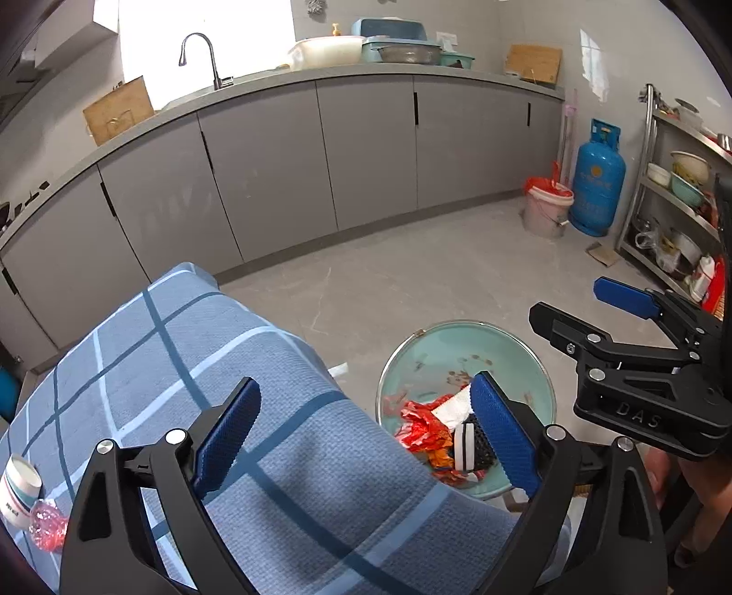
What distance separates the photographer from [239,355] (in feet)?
0.762

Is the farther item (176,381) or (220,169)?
(220,169)

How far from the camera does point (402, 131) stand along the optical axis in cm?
101.5

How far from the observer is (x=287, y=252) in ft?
3.872

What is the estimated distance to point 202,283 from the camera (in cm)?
33.5

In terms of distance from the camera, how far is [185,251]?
3.115 ft

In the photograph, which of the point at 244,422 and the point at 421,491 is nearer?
the point at 244,422

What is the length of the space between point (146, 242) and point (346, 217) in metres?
0.846

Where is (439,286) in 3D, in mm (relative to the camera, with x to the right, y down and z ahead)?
(282, -52, 1013)

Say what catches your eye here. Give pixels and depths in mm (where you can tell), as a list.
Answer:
- paper cup (18, 492)
- basin (458, 348): 383 mm
- blue checked tablecloth (183, 366): 225 mm
- red crumpled wrapper (46, 527)
- metal shelf rack (677, 206)

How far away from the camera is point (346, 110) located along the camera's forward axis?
87.9 cm

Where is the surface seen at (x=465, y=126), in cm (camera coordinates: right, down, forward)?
(49.0, -82.8, 109.6)

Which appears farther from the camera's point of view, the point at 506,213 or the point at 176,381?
the point at 506,213

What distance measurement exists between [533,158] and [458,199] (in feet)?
2.218

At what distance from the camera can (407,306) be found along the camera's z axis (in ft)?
3.147

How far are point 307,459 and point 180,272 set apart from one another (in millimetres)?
338

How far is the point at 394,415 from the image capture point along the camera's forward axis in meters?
0.324

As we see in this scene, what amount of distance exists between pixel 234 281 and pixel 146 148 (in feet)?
2.265
